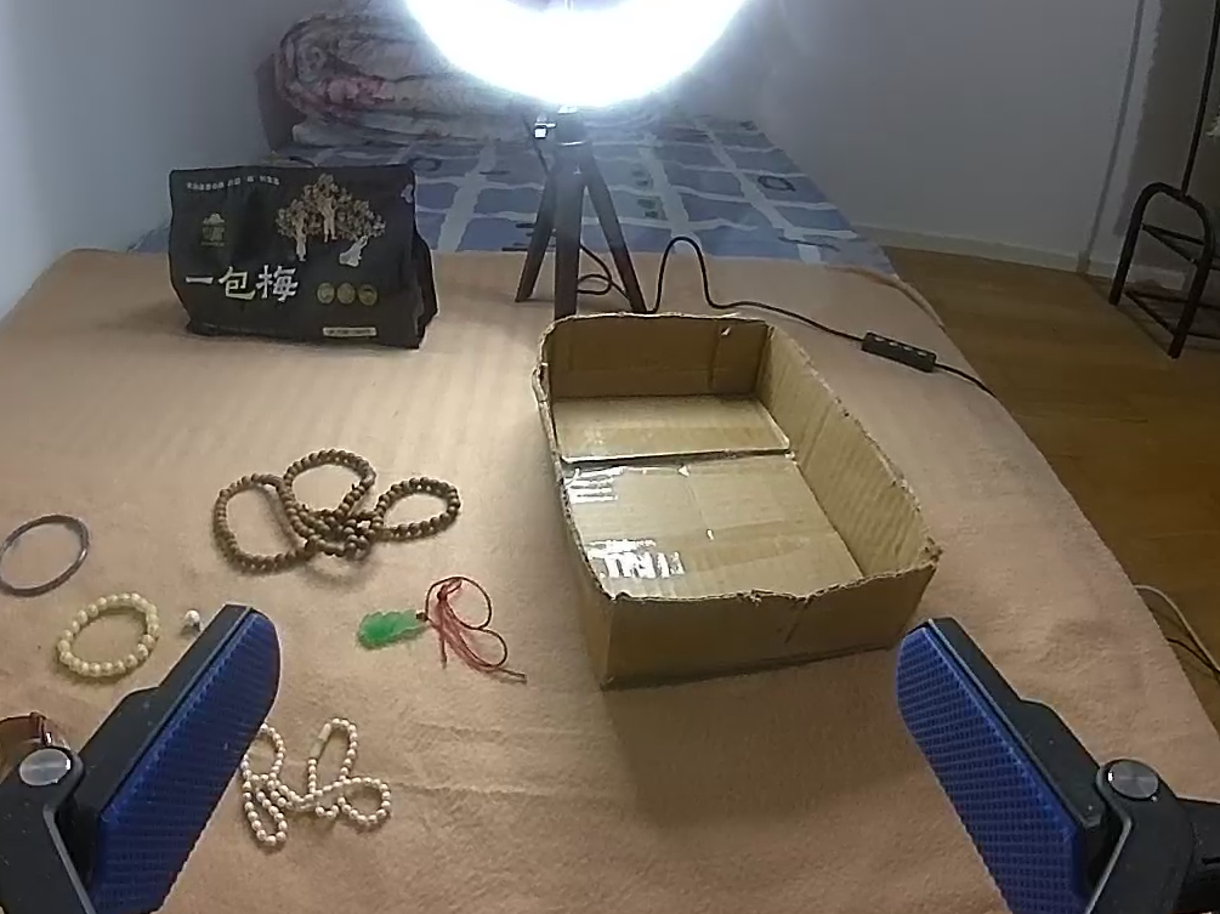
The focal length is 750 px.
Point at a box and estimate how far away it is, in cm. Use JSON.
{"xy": [741, 528], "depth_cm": 42.1}
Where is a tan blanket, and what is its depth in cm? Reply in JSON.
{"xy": [720, 901], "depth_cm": 23.7}
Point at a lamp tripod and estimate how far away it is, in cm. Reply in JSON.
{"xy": [565, 145], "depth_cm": 56.9}
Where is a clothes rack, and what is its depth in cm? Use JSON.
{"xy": [1185, 249], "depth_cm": 144.8}
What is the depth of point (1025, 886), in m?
0.06
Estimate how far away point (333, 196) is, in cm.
56.2
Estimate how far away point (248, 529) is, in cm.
40.5
